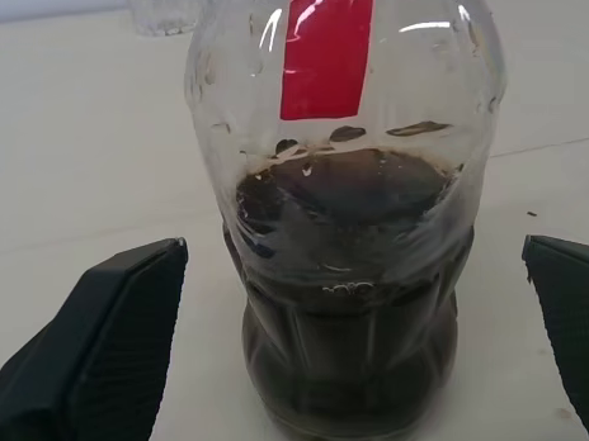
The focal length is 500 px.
Q1. is the spot at (568, 221) more distant from the lens than the spot at (169, 283)
Yes or no?
A1. yes

Q2. dist the spot at (136, 268) to the spot at (568, 221)? A rough figure will do.
A2. about 8 inches

Q3. Is the spot at (584, 288) out past 6 inches from the camera? Yes or no?
A3. no

Q4. What distance separates the spot at (551, 242) from the spot at (245, 428)? A rough figure will do.
A4. about 4 inches

Q5. Identify whichever of the spot at (245, 428) and the spot at (579, 340) lies farther from the camera.
A5. the spot at (245, 428)

